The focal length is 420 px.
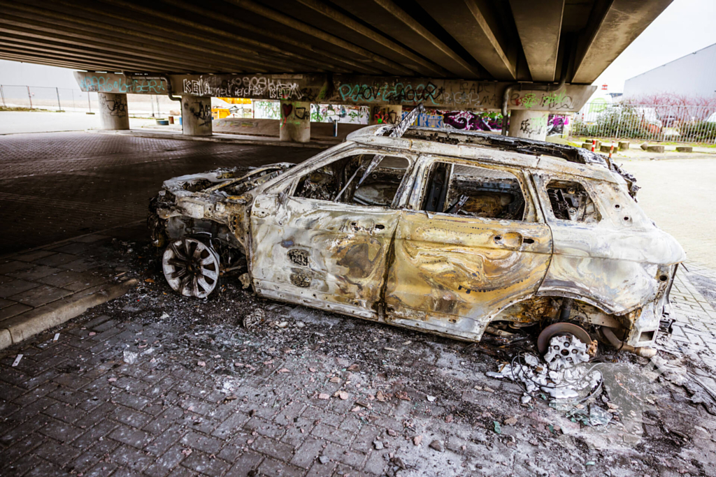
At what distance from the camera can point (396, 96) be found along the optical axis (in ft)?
57.9

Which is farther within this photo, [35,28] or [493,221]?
[35,28]

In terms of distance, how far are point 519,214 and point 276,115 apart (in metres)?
39.2

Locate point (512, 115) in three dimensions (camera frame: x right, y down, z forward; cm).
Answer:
(655, -523, 1766)

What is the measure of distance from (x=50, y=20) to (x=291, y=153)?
10.1 meters

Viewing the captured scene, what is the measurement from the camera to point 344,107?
1491 inches

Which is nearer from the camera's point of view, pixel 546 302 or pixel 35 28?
pixel 546 302

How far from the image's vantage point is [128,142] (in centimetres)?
1981

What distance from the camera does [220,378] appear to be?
3.45 metres

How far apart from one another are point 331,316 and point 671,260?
3126 millimetres

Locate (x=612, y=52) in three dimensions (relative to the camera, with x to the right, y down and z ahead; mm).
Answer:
(5928, -4355, 9695)

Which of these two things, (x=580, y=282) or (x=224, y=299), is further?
(x=224, y=299)

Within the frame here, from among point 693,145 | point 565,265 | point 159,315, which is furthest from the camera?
point 693,145

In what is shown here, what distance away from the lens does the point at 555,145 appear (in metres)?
4.74

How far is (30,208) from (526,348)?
867cm

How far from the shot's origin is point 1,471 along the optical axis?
250 centimetres

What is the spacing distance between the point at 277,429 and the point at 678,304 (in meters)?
5.17

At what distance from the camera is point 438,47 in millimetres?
10156

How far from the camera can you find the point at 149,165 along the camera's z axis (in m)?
13.5

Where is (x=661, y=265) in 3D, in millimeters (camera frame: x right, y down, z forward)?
(2480, 223, 3393)

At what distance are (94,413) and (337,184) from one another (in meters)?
3.63

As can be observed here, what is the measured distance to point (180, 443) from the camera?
2783mm

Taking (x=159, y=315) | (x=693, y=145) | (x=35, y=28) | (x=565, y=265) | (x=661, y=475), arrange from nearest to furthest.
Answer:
(x=661, y=475), (x=565, y=265), (x=159, y=315), (x=35, y=28), (x=693, y=145)
